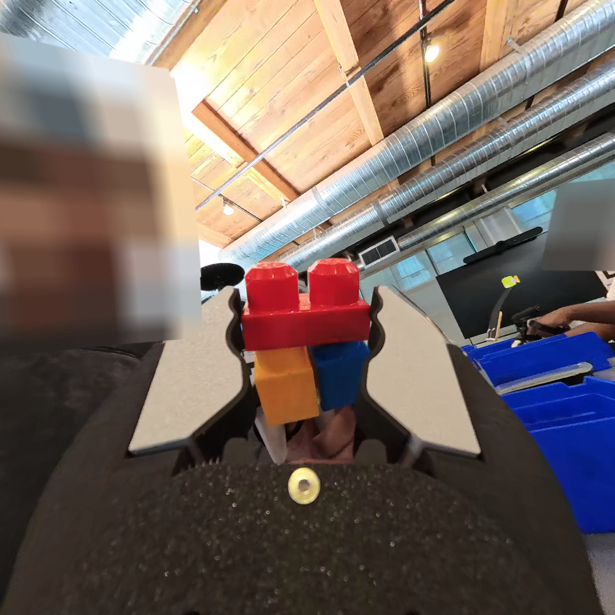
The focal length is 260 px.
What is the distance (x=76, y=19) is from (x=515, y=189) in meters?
4.988

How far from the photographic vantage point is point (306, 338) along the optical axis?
0.421ft

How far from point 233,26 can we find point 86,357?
257.4cm

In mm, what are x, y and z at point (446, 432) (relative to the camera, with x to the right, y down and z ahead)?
(34, 30, 62)

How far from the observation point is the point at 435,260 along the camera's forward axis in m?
4.996

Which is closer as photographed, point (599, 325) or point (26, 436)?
point (26, 436)

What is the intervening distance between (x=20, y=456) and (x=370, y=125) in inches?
127.74

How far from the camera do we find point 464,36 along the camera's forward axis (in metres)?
2.387

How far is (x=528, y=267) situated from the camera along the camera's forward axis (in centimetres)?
325.4

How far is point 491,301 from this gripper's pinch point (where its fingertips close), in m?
4.065

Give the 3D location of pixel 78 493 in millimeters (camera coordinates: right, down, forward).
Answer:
(-45, 37, 51)

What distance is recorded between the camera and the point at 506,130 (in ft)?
9.201

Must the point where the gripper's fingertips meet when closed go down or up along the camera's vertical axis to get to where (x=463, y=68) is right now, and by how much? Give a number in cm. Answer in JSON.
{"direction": "up", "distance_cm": 245.5}

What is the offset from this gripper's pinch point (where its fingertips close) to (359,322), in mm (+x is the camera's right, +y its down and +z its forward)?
(27, 17, -14)

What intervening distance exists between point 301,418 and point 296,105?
10.088 feet

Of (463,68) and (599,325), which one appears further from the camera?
(463,68)

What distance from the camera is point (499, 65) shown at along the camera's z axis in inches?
88.56

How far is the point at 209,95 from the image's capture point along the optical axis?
86.55 inches

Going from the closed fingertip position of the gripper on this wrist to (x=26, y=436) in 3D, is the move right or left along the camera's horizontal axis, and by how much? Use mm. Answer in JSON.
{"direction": "left", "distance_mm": 263}

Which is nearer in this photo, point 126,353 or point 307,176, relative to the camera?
point 126,353

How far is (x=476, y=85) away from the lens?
2307 mm

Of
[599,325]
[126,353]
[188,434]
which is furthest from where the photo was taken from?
[599,325]

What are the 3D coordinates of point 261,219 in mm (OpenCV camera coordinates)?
(-685, -1305, 3845)

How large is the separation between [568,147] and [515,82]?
2.745 metres

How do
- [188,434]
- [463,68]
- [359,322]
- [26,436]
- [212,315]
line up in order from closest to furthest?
[188,434]
[212,315]
[359,322]
[26,436]
[463,68]

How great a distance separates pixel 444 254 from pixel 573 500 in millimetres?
5368

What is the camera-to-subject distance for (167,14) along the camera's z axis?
4.362 ft
